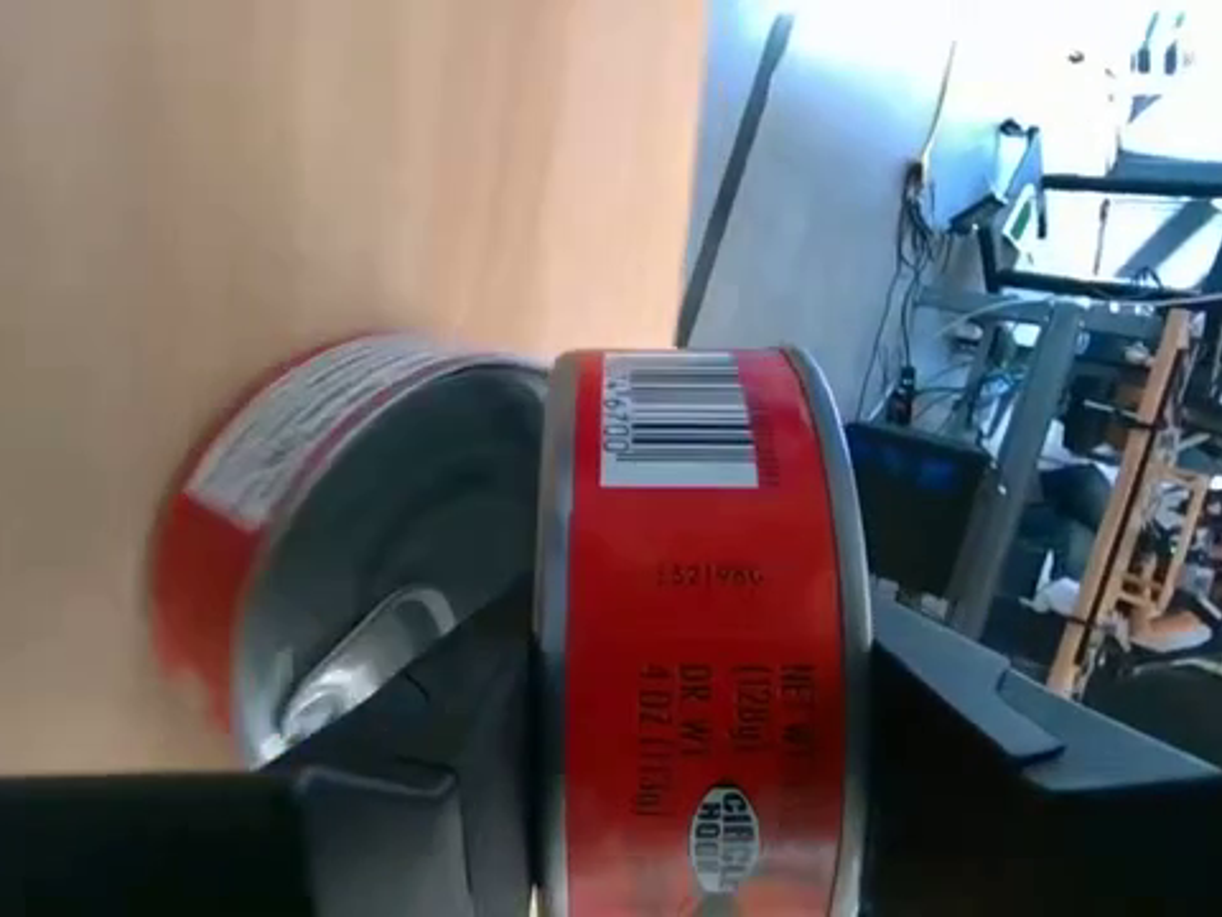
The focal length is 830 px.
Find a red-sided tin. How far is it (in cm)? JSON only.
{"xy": [688, 635], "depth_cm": 8.1}
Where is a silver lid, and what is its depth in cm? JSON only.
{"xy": [332, 599], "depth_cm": 11.5}
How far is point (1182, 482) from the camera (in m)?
2.81
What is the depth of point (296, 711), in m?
0.11
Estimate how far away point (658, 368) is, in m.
0.10
